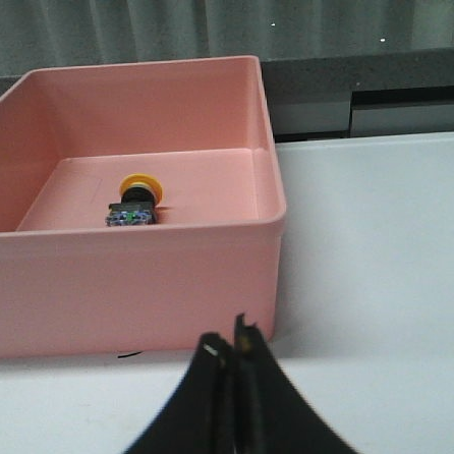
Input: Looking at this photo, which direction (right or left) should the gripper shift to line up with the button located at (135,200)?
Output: Left
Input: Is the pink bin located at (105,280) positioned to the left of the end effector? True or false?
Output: True
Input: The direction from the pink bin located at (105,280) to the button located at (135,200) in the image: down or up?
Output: Up
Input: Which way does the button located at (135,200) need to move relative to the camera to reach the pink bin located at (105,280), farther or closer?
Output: Closer
